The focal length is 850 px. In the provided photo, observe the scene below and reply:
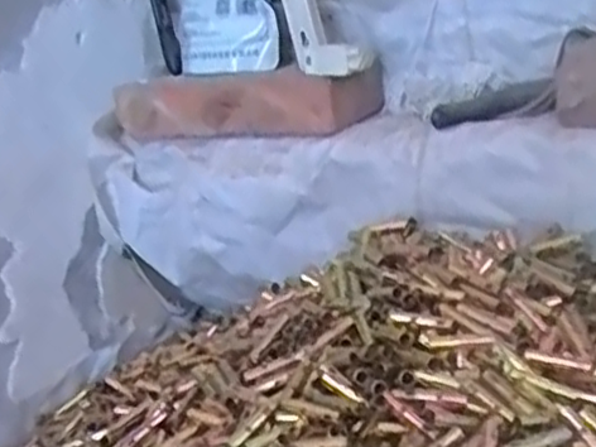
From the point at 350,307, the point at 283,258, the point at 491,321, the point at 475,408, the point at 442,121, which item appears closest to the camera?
the point at 475,408

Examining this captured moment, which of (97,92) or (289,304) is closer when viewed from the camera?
(289,304)

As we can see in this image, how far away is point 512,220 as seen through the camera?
65.1 centimetres

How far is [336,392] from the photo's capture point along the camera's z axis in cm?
51.0

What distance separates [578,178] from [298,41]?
0.929 feet

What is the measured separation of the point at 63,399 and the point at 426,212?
15.43 inches

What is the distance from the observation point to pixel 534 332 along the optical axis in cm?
53.6

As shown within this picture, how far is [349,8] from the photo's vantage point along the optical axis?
810 mm

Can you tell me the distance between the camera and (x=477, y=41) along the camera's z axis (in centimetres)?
75.5

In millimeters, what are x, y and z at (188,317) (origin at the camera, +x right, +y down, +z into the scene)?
(-120, 104, 933)

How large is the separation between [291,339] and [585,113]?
0.26 m

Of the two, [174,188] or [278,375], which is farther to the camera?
[174,188]

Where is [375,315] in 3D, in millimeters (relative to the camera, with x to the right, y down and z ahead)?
(52, 61, 562)

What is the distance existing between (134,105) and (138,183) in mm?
81

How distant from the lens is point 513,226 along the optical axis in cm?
65.3

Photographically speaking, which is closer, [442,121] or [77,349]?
[442,121]

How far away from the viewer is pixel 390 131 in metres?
0.70

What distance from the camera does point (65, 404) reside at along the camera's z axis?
2.645 ft

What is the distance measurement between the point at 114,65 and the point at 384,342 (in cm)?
51.7

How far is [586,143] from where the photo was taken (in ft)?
1.98

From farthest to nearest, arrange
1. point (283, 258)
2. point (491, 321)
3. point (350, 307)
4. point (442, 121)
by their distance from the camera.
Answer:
1. point (283, 258)
2. point (442, 121)
3. point (350, 307)
4. point (491, 321)

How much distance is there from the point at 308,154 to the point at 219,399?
25.7cm

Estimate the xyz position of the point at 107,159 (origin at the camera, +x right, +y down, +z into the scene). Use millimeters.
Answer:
(-193, -65, 860)
